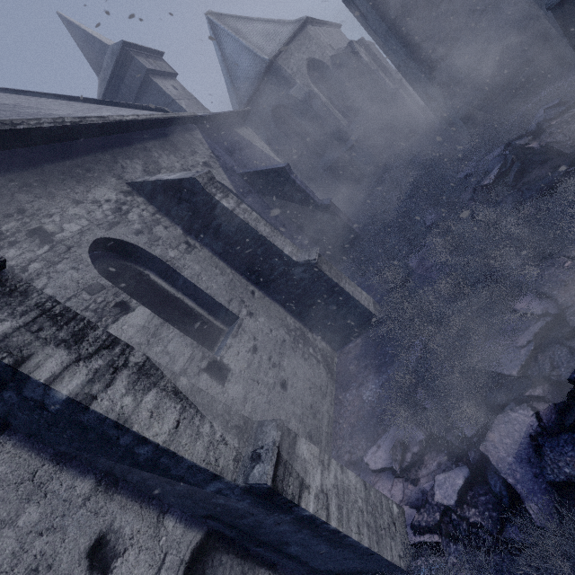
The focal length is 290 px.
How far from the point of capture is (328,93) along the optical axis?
14.8m

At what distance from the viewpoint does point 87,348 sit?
2471mm

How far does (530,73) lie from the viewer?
779 cm

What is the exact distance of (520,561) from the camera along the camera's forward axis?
232cm

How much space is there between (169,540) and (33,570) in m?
1.12

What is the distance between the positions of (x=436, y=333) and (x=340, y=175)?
43.1 ft

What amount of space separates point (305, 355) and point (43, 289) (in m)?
4.62

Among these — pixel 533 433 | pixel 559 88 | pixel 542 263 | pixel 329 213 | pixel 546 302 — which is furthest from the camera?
pixel 329 213

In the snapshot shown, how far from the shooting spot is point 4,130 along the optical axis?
4055mm

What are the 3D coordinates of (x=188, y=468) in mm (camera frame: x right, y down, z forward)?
(-880, 1605, 2549)

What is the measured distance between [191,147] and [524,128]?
846 cm

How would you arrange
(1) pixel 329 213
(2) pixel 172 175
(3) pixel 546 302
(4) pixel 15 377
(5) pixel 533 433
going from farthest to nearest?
1. (1) pixel 329 213
2. (2) pixel 172 175
3. (3) pixel 546 302
4. (5) pixel 533 433
5. (4) pixel 15 377

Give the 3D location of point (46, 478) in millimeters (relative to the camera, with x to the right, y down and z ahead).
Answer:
(-2268, 1795, 2703)

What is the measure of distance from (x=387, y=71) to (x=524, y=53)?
10.4 m

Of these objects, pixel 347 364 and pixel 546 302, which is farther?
pixel 347 364

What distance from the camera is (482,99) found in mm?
8273

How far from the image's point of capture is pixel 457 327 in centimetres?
441

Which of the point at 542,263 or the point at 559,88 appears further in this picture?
the point at 559,88

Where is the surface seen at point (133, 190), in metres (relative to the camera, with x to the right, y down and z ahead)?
(-3.12, -1.97, 5.82)

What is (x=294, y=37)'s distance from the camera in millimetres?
13641

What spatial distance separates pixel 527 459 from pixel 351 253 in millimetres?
7593

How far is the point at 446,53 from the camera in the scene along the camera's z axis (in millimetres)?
7922

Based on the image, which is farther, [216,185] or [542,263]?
[216,185]
